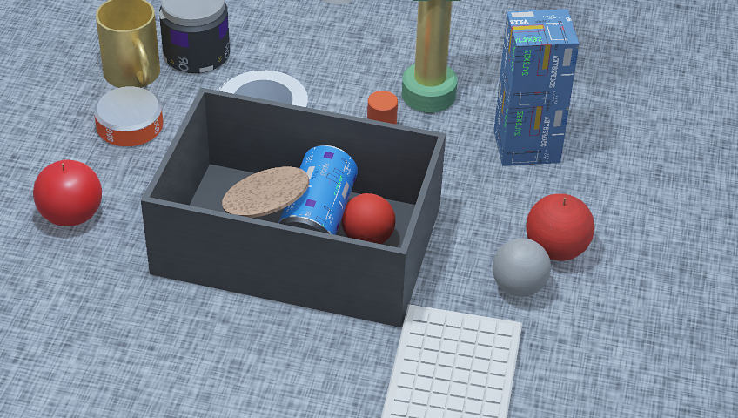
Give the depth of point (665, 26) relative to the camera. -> 2.05 m.
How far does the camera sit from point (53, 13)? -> 2.04 m.
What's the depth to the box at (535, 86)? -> 1.75 m.
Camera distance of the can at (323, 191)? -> 1.67 m.
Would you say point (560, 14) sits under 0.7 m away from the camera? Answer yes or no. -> No.
